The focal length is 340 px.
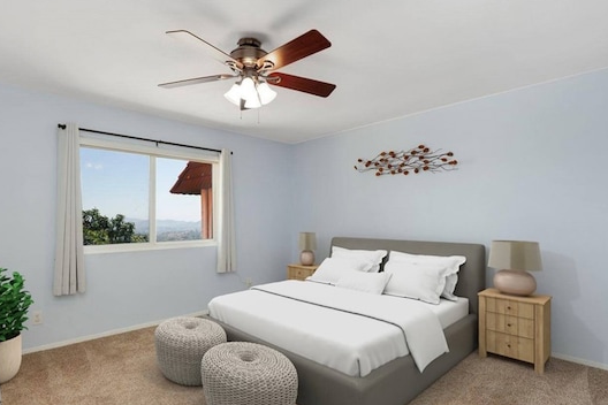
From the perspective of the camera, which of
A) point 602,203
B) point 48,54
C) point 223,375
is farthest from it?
point 602,203

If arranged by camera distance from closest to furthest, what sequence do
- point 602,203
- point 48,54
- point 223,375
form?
point 223,375 < point 48,54 < point 602,203

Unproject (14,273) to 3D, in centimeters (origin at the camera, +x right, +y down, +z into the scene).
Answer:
(-247, 60, 272)

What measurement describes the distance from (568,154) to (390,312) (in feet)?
6.97

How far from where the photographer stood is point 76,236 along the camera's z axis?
3237 millimetres

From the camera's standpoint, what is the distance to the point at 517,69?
301 cm

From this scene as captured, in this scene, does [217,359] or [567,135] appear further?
[567,135]

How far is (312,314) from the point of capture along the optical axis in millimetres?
2663

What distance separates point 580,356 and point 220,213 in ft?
13.0

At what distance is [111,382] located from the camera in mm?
2502

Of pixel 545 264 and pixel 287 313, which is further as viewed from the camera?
pixel 545 264

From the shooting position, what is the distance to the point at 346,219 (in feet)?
15.9

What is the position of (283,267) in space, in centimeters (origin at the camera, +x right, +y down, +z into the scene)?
(-33, 104, 537)

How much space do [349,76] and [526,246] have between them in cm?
207

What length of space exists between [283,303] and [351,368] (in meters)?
1.03

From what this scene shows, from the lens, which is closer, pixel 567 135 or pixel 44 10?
pixel 44 10

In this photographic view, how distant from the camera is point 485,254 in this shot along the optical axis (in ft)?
11.8

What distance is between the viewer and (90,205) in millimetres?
3569

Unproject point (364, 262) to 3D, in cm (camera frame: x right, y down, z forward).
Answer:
(67, 69, 390)

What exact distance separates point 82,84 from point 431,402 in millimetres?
3824

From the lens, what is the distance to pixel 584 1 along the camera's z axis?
6.90 ft

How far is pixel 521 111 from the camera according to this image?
345 cm

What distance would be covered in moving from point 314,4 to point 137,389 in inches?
112
